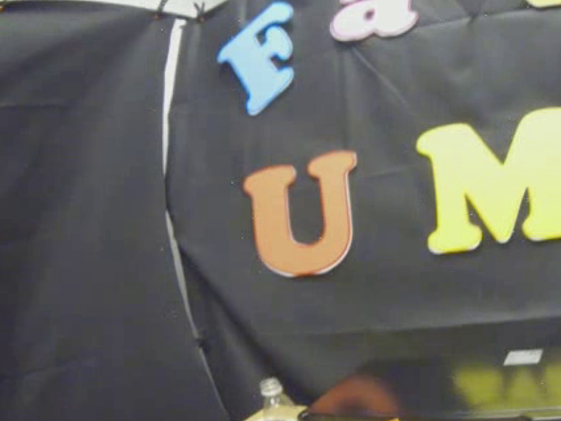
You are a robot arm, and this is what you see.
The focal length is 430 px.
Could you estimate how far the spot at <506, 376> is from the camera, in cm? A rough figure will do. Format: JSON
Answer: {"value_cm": 42}
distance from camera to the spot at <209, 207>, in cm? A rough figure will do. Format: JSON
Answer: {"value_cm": 123}
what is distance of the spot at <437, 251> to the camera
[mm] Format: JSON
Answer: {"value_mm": 842}
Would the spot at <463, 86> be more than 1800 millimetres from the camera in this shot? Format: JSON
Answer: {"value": false}
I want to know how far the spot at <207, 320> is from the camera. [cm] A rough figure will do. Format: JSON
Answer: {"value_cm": 121}
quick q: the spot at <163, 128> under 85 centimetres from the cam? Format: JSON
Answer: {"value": false}
